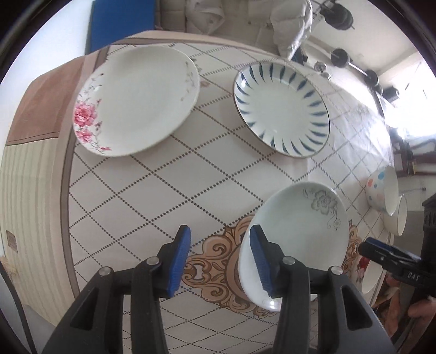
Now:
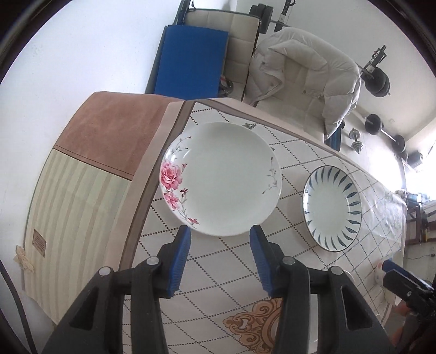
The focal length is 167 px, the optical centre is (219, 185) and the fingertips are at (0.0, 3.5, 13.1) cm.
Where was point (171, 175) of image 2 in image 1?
[85, 114]
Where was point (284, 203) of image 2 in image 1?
[214, 107]
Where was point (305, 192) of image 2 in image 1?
[236, 90]
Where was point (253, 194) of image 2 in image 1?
[169, 104]
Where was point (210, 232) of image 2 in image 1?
[122, 155]
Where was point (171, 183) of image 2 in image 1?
[86, 121]
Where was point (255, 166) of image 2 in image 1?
[169, 77]
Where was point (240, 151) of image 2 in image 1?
[153, 68]
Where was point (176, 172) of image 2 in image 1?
[91, 109]
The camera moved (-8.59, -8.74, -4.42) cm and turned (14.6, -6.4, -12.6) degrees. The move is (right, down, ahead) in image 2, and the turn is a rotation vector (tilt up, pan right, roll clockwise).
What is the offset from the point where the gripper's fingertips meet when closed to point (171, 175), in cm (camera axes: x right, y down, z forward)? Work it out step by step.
Same point in image 1: (85, 114)
Lens distortion: too large to triangulate
Depth ≈ 28.1 cm
Right of the camera ≈ -8.3 cm
Down from the camera ≈ -1.7 cm
Offset = (right, down, depth) - fingertips = (-8.3, -1.7, 28.1) - (0.0, 3.5, 13.1) = (-8.3, -5.2, 15.0) cm
If I closed now, would that point be between the fingertips? no
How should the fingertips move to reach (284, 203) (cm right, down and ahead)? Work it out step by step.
Same point in image 1: (214, 107)
Lens distortion: too large to triangulate
Depth ≈ 30.5 cm
Right of the camera ≈ 12.6 cm
Down from the camera ≈ 3.4 cm
Offset = (right, down, depth) - fingertips = (12.6, 3.4, 30.5) - (0.0, 3.5, 13.1) = (12.6, -0.1, 17.4) cm
If I closed now, would that point be between the fingertips? no
